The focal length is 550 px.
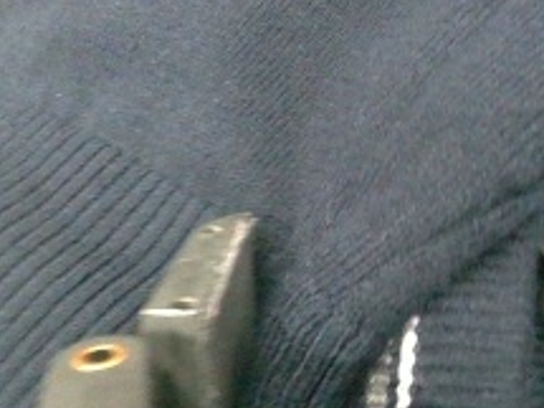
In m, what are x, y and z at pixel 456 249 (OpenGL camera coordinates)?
(0.026, -0.006, -0.074)

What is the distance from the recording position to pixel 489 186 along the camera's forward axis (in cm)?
7.4

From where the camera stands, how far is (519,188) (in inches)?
2.90

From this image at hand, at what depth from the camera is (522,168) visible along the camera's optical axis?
73mm

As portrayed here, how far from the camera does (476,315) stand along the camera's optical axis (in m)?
0.073

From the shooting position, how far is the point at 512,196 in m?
0.074

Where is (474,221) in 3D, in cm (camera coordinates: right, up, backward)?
(2.8, -0.2, -7.4)

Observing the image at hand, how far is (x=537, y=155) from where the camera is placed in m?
0.073

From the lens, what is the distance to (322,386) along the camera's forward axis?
0.250 ft

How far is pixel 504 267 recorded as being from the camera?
0.247 ft

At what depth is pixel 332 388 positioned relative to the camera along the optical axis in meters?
0.076
